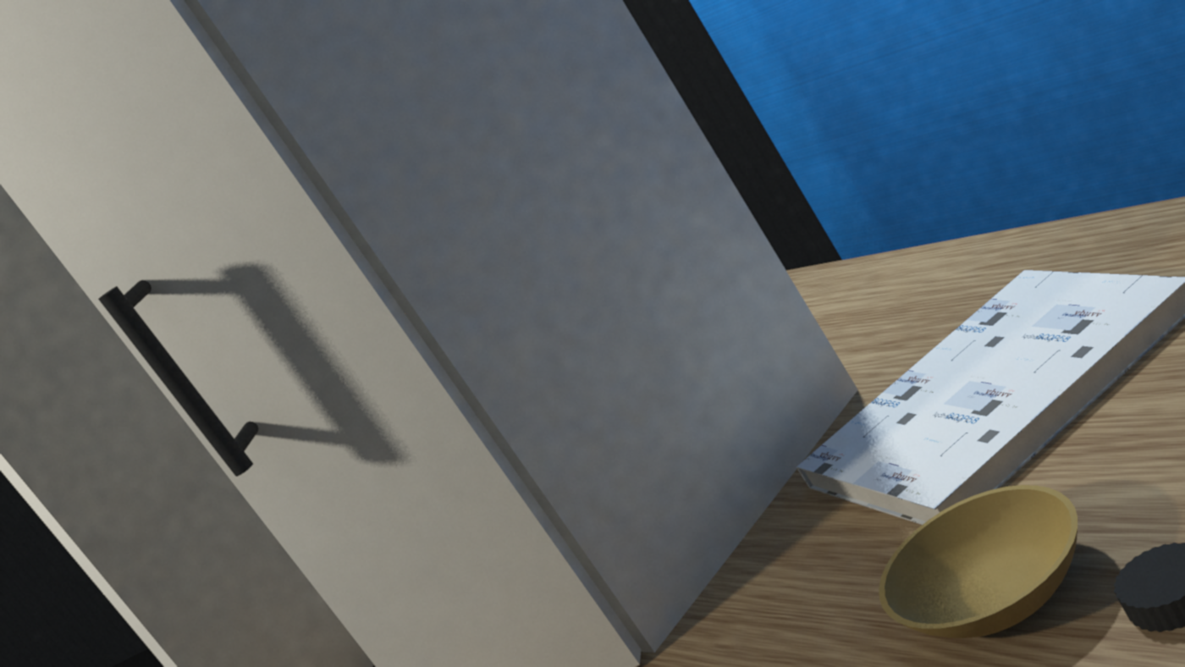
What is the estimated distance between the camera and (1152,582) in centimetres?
59.2

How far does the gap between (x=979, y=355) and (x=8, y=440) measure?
572 millimetres

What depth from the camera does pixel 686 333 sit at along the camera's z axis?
33.36 inches

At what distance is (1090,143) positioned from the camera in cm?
117.5

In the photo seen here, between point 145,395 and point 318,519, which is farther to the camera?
point 145,395

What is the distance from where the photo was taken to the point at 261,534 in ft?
3.12

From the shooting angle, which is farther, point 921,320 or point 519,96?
point 921,320

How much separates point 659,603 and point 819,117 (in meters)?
0.68

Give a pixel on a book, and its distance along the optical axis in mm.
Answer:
(995, 391), 794 mm

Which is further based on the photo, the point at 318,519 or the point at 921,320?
the point at 921,320

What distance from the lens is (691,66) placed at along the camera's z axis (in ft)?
11.45

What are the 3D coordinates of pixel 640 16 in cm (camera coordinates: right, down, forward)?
(11.5, -76.3, 345.8)

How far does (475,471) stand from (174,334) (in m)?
0.17

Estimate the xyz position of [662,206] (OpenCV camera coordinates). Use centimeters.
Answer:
(4.1, -7.5, 85.0)

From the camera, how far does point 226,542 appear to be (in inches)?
36.65

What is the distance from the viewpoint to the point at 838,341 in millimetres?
1021

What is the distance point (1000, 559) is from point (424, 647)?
31.7 centimetres

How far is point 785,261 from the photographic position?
3662mm
